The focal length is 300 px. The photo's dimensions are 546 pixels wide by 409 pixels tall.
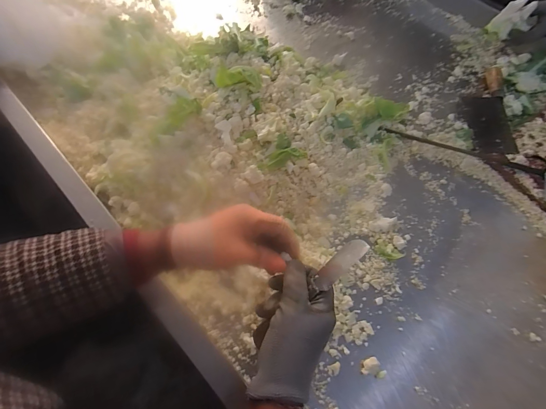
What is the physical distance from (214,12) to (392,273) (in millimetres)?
801

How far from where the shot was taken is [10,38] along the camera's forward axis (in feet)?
2.069

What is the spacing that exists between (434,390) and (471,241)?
0.274 metres

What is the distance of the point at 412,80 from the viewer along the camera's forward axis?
2.493 ft

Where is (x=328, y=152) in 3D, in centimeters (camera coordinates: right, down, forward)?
(11.0, -10.3, 59.0)

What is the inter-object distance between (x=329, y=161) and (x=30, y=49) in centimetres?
68.3

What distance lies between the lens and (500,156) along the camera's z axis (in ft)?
2.048

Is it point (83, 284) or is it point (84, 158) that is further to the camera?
point (84, 158)

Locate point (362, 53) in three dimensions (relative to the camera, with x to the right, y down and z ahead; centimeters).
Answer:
(24.3, -40.9, 80.4)

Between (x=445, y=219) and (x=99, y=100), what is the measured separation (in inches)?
28.35

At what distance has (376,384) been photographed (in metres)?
0.443

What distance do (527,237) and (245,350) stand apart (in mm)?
568

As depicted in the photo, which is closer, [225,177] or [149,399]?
[225,177]

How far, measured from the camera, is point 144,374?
2.597ft

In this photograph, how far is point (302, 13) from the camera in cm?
86.6

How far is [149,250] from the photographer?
32.4 cm

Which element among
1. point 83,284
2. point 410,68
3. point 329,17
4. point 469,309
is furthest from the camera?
point 329,17

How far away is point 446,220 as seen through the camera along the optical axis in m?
0.575

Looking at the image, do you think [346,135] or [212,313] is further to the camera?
[346,135]

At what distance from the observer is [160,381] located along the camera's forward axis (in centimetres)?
79.9

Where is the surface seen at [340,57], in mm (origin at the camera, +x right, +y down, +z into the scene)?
(173, -377, 763)

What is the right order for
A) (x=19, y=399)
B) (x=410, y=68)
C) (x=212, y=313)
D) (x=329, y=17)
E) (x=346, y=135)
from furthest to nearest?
(x=329, y=17) → (x=410, y=68) → (x=346, y=135) → (x=212, y=313) → (x=19, y=399)

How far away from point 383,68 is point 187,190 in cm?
61.0
